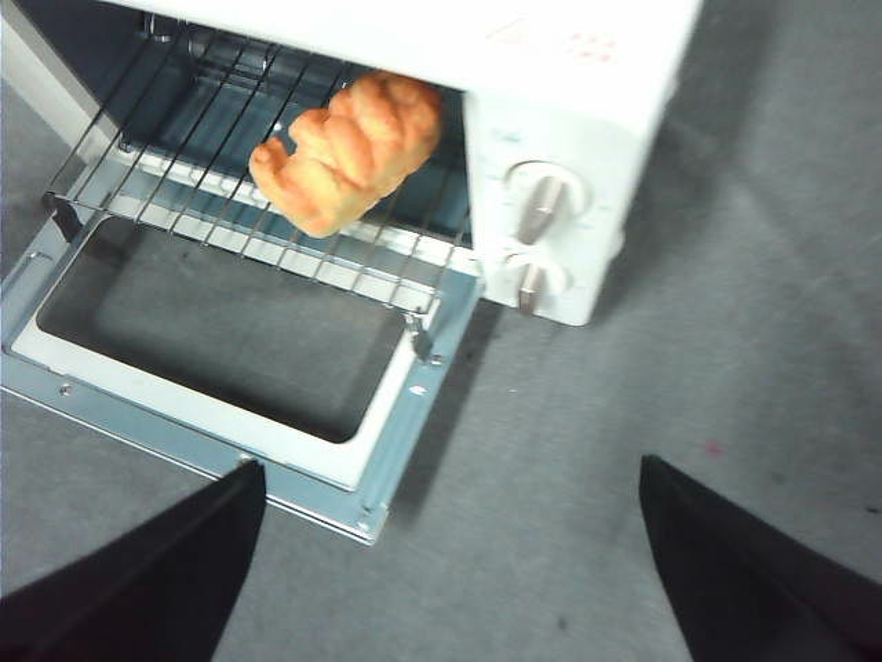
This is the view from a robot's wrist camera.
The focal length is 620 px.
The forward offset of the bread from the gripper's fingertips along the tool axis is 9.2 inches.
According to the wrist camera, the bread sits relative to the claw's center line at 1.9 inches up.
In the left-right direction, the bread is displaced from the claw by 1.6 inches to the left.
